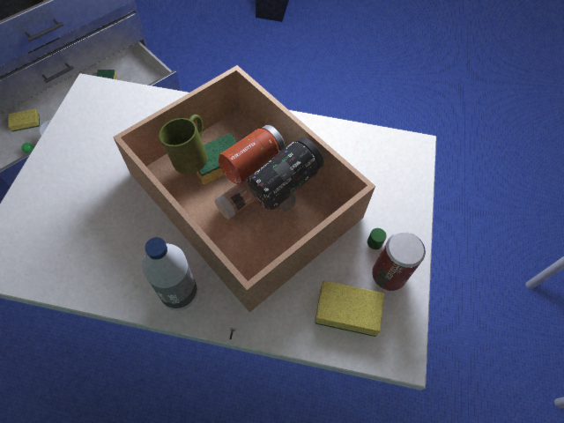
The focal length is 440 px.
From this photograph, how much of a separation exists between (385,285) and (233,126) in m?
0.488

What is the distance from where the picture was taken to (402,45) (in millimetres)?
2133

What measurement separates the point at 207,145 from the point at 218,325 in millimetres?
372

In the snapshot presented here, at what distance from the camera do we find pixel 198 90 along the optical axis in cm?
90.2

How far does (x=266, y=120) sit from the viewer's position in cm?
96.2

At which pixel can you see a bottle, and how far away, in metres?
[169,274], 0.671 metres

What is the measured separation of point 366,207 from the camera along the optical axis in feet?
2.822

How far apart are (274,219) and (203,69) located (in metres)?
1.350

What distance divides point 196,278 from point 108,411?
0.756m

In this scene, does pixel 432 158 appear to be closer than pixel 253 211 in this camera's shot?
No

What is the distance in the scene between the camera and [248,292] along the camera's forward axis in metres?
0.711

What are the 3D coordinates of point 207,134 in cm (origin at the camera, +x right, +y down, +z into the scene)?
(-16.7, -17.3, 99.5)

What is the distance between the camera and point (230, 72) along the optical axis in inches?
36.60

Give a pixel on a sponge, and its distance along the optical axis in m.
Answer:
(350,308), 0.775 m

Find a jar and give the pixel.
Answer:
(285, 173)

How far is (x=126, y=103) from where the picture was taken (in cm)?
103.8

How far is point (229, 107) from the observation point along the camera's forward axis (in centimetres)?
100.5

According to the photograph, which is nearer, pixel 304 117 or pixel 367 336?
pixel 367 336

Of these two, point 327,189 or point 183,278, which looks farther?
point 327,189

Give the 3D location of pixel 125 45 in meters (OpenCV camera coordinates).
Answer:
(-0.594, -0.631, 1.684)
